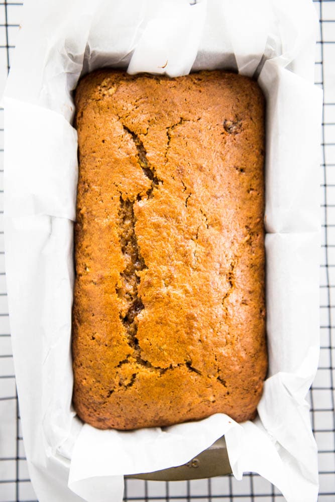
Input: How long is the loaf of bread @ x=168, y=248 in actual size?
[A] 0.117 m
[B] 0.215 m
Output: [B]
Input: Would you mind estimating how wide the loaf of bread @ x=168, y=248 is?
[A] 0.118 m
[B] 0.169 m
[C] 0.244 m
Output: [A]
Input: Give me the range from the camera to the loaf of bread @ x=168, y=248.
[A] 0.244 m
[B] 0.630 m
[C] 0.392 m
[D] 0.152 m
Output: [C]
